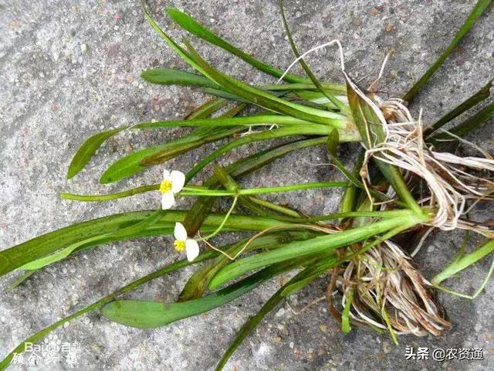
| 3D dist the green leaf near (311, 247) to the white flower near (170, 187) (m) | 0.061 |
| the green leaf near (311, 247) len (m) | 0.087 |
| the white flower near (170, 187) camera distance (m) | 0.309 |
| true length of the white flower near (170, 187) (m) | 0.016 |
